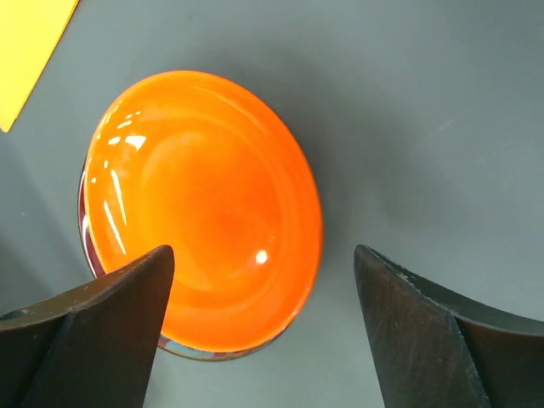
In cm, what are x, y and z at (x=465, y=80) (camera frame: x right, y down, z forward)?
(8.5, -5.5, 14.4)

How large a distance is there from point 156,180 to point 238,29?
0.312ft

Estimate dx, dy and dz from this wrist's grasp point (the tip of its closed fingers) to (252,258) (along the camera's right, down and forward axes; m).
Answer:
(-0.007, 0.008, 0.032)

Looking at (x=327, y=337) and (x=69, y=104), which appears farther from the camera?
(x=69, y=104)

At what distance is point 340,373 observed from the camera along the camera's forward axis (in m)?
0.188

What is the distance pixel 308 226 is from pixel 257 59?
9.3 cm

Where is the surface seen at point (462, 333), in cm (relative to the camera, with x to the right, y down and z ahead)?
(3.9, 2.6, 6.7)

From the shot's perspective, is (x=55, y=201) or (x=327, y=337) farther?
(x=55, y=201)

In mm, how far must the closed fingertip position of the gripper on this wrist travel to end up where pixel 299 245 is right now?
23

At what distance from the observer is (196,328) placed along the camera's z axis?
0.634 ft

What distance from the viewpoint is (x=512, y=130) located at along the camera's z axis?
141 mm

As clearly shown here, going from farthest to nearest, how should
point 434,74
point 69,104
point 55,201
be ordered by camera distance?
point 55,201 → point 69,104 → point 434,74

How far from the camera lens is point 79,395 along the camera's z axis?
75 millimetres

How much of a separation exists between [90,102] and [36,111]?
5.5 centimetres

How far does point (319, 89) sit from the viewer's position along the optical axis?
167mm

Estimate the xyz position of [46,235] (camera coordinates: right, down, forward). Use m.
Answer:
(-0.178, 0.023, 0.260)

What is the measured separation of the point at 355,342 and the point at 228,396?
99 mm

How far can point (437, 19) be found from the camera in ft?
0.474

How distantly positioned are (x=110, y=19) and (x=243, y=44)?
94mm

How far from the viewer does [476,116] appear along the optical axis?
0.476ft

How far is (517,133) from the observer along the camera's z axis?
14.1cm

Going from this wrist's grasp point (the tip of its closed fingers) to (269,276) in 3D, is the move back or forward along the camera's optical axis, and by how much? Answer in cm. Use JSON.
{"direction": "forward", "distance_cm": 2.6}

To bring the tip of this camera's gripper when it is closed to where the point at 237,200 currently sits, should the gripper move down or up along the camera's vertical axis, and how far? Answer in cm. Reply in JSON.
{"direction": "up", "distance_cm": 2.4}

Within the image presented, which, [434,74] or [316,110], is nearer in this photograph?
[434,74]

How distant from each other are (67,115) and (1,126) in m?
0.072

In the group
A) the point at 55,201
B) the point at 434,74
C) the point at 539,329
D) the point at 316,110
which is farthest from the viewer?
the point at 55,201

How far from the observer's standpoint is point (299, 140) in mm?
175
